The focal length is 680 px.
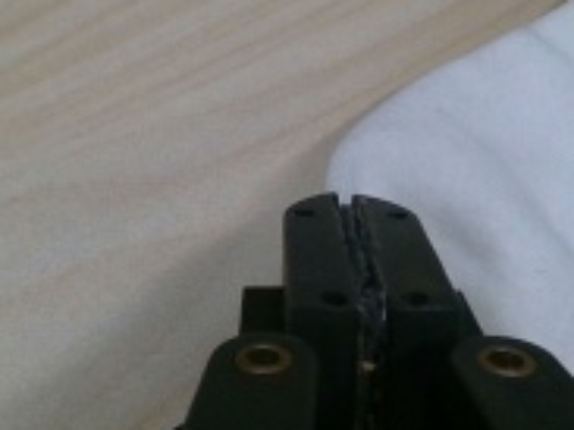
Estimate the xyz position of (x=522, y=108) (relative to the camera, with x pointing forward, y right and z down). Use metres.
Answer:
(0.135, 0.047, -0.021)

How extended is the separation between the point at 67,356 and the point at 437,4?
0.109 m

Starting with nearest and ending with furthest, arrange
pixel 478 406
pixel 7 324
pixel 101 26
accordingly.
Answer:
pixel 478 406 → pixel 7 324 → pixel 101 26

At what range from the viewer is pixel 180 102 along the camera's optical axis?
0.137 metres

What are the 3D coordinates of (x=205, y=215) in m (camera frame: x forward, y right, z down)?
(0.128, -0.015, 0.000)

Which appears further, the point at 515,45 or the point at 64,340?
the point at 515,45

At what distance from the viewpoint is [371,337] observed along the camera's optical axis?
81 millimetres

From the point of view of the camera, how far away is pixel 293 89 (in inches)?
5.57

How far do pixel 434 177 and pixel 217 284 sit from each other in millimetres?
43

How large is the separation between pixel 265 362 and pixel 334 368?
0.037 ft

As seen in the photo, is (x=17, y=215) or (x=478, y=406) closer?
(x=478, y=406)

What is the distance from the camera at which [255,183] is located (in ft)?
0.432

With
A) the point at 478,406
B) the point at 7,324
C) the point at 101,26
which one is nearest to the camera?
the point at 478,406

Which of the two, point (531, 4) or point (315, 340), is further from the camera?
point (531, 4)

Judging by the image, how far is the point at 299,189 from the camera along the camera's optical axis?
132 millimetres

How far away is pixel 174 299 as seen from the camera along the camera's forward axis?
12.0 cm

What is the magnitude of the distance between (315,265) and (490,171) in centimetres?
5.2

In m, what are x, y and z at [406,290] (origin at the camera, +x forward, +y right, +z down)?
(0.081, 0.014, 0.009)

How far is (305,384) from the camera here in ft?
0.220

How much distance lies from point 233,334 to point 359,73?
0.204ft

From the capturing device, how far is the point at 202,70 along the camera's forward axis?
14.0 centimetres

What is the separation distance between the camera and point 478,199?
0.390 ft

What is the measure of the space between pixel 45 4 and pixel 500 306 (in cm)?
10.8
